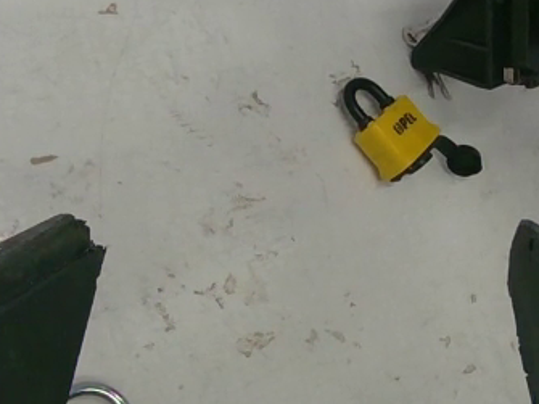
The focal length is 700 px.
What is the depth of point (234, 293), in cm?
36.4
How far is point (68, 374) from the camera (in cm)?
13.5
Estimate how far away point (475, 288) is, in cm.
45.1
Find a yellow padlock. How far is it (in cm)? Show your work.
Location: (396, 139)
Opposite edges: (378, 173), (422, 115)
Span in pixels = sqrt((422 - 378)^2 + (173 - 115)^2) = 73 px
Physical span: about 4.6 cm
Depth = focal length * physical span / span in pixels = 700 * 4.6 / 73 = 44.1 cm
